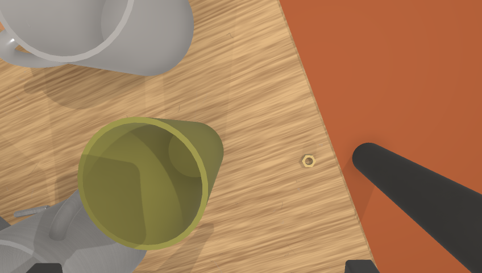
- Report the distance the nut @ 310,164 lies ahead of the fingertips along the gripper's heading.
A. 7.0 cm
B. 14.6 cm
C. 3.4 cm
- B
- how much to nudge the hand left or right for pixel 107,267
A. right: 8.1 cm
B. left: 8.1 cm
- B
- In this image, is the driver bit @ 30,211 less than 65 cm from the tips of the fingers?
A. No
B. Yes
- B
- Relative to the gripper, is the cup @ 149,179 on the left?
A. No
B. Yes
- B
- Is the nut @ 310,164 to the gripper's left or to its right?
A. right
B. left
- A
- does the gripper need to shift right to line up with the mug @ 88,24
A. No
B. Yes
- A
